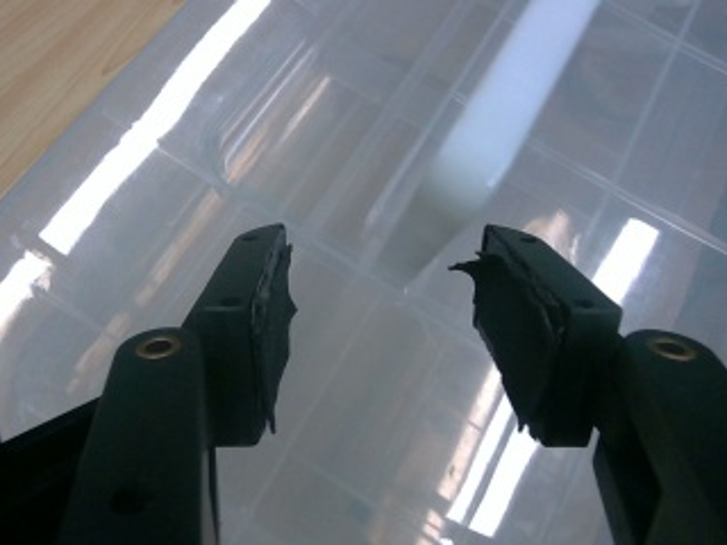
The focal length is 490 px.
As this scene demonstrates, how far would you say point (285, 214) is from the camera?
31.4cm

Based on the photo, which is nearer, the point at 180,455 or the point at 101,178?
the point at 180,455

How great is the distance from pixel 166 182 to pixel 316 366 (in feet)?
0.492

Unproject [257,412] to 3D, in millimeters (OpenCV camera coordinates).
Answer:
(-18, 23, 81)

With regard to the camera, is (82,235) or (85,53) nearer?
(82,235)

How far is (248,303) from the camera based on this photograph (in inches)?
3.10

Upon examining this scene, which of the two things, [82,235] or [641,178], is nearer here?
[82,235]

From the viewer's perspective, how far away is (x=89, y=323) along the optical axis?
27.9cm

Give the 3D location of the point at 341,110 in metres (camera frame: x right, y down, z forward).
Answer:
(-0.015, -0.112, 0.341)

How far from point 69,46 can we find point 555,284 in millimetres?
370

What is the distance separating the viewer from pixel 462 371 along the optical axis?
11.93 inches

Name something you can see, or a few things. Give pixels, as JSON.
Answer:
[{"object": "lid", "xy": [412, 171]}]

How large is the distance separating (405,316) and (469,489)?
10.6cm

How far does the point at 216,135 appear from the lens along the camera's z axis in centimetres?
32.3

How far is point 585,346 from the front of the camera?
7.8cm

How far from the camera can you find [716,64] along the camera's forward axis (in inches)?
15.44

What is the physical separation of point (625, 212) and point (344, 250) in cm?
19.8

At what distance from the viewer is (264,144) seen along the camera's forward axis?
0.326 m
